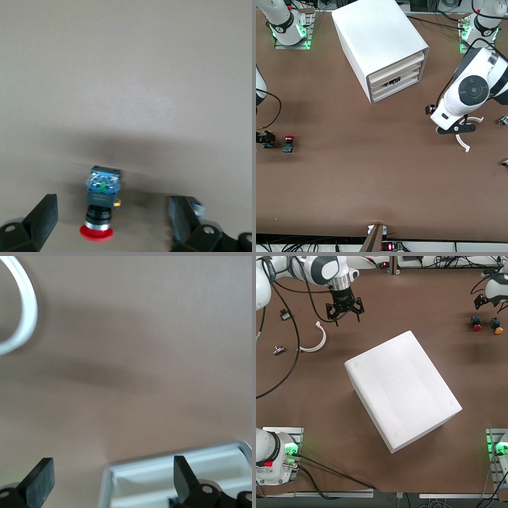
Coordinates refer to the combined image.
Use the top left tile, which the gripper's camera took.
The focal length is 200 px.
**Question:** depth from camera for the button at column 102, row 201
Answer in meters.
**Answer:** ~0.226m

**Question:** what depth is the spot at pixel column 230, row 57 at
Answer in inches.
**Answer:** ~9.6in

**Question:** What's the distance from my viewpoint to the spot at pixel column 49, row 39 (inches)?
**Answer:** ~9.9in

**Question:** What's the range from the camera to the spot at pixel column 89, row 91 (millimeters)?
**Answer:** ~250mm

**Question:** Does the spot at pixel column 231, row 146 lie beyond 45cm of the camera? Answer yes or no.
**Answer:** No

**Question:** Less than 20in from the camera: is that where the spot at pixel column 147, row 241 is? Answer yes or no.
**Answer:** Yes

